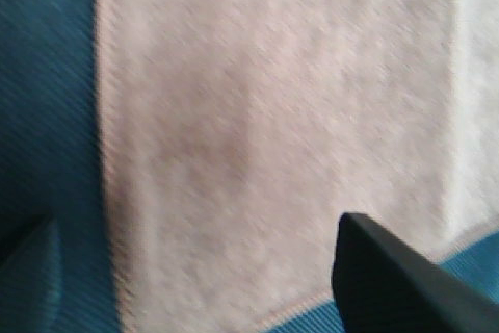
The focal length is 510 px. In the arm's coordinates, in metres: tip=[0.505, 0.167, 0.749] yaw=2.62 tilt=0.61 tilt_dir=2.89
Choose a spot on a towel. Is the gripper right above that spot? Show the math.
Towel: at (282, 98)
Going straight down, the gripper lands at: (149, 218)
Offset right in the picture ≈ 0.051 m
Offset up in the picture ≈ 0.028 m
Picture right, in the arm's axes = (cos(yaw), sin(yaw)) = (cos(2.62), sin(2.62)) = (-0.867, 0.498)
Picture up, in the arm's axes = (-sin(yaw), cos(yaw)) = (-0.498, -0.867)
Move = offset right × picture right + offset up × picture up = 0.051 × (-0.867, 0.498) + 0.028 × (-0.498, -0.867) = (-0.058, 0.001) m
Goal = tip + move = (0.505, 0.167) + (-0.058, 0.001) = (0.447, 0.168) m
Distance to move = √((-0.058)² + 0.001²) = 0.058 m
Lined up (within 0.02 m)? 0.058 ≥ 0.02, so no
